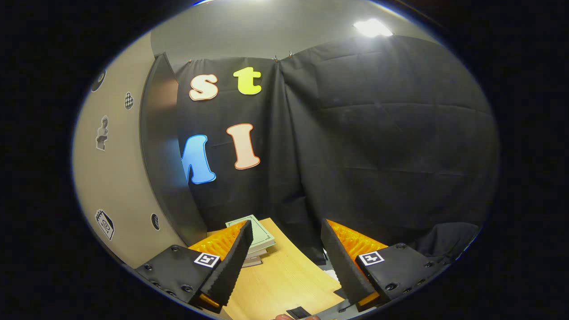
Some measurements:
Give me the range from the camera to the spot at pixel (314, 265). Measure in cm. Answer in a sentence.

The spot at pixel (314, 265) appears at a camera distance of 41 centimeters.

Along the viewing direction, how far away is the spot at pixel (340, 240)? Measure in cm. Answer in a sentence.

From the viewpoint of this photo, the spot at pixel (340, 240) is 10 centimeters away.

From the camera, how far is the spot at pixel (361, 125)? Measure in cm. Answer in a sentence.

The distance from the camera to the spot at pixel (361, 125) is 56 centimeters.

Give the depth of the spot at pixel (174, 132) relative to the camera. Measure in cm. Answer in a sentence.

The range from the camera to the spot at pixel (174, 132) is 44 centimeters.

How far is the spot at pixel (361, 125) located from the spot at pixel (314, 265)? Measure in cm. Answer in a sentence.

distance from the spot at pixel (361, 125) to the spot at pixel (314, 265) is roughly 71 centimeters

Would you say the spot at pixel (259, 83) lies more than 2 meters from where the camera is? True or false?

False

